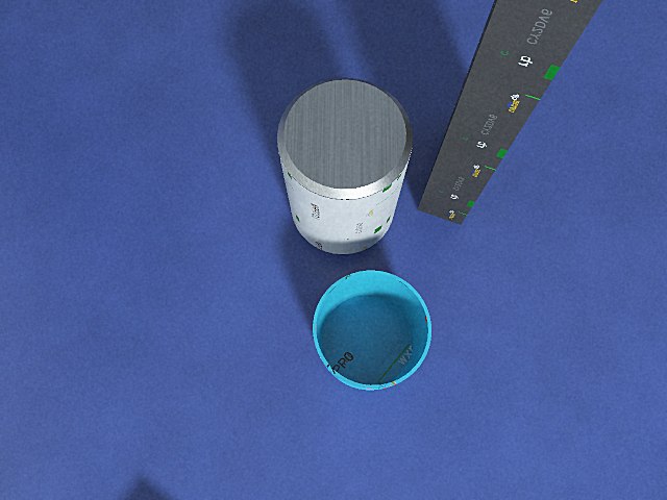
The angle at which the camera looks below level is 73 degrees.
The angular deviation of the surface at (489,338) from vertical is 90 degrees.
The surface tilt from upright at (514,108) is 0 degrees.
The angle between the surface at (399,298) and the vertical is 3 degrees.
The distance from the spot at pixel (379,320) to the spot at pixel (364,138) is 13.3 centimetres.
